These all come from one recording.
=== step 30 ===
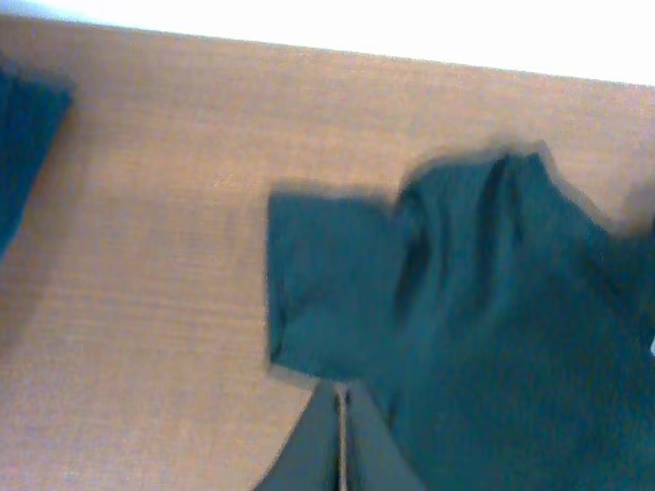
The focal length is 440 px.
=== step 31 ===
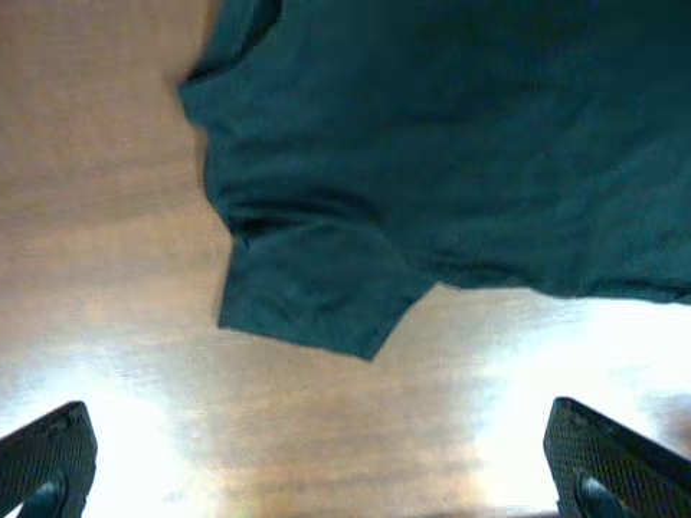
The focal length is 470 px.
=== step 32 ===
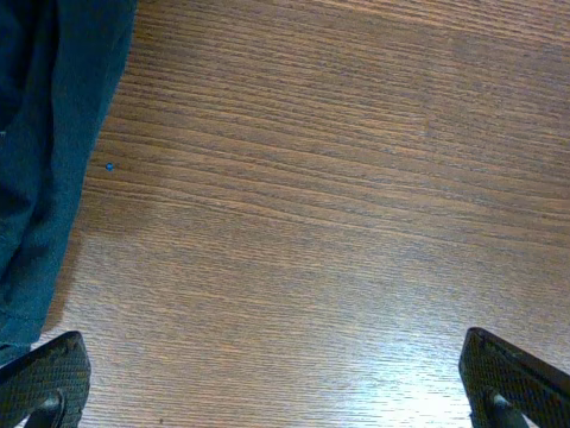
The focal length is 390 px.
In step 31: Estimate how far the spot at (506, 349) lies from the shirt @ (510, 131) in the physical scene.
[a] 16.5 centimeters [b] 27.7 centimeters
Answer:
[a] 16.5 centimeters
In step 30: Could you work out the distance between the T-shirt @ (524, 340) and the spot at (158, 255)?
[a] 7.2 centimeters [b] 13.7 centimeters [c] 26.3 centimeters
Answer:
[c] 26.3 centimeters
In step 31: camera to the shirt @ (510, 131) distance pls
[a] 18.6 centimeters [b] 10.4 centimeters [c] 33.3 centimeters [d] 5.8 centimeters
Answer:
[c] 33.3 centimeters
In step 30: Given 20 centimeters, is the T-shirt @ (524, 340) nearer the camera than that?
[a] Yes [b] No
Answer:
[b] No
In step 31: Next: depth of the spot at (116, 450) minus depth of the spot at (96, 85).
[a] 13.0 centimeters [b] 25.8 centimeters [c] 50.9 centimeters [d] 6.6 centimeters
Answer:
[d] 6.6 centimeters
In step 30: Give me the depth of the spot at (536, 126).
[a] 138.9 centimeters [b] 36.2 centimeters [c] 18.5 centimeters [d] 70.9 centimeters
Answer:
[b] 36.2 centimeters
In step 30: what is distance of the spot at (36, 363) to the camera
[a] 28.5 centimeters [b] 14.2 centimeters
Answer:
[a] 28.5 centimeters
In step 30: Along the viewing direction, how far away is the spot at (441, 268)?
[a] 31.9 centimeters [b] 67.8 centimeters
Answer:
[a] 31.9 centimeters
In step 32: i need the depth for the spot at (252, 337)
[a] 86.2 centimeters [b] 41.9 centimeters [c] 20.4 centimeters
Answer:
[c] 20.4 centimeters
